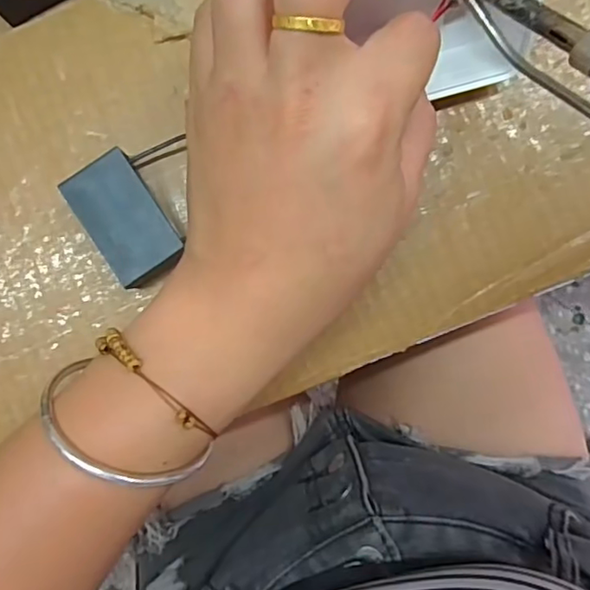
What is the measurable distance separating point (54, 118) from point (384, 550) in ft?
0.96

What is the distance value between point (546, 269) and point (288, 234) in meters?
0.12

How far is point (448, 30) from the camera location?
0.22 m

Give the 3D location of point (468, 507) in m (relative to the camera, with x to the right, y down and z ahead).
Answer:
(0.101, 0.124, 0.368)

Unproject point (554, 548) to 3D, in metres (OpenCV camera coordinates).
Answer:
(0.145, 0.141, 0.359)

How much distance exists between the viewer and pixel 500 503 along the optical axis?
37.2 cm

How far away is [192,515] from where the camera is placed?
15.92 inches

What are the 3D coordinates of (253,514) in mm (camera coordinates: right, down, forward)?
(-30, 145, 397)

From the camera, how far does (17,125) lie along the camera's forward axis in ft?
0.72

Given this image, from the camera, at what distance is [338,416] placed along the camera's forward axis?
44.4 cm

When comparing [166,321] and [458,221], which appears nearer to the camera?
[166,321]

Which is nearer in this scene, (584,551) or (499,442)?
(584,551)

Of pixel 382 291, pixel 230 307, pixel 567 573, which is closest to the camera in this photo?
pixel 230 307

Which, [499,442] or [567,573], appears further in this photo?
[499,442]

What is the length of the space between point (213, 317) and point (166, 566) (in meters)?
0.29

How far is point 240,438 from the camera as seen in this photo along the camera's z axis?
42.7 centimetres

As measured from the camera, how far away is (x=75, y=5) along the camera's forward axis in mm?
220

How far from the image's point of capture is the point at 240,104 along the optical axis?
0.16 metres

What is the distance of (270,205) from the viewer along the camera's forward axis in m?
0.17

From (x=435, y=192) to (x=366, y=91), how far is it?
0.08m

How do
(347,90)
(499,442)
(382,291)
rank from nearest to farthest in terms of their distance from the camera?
(347,90)
(382,291)
(499,442)

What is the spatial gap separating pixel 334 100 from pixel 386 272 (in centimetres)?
9.2
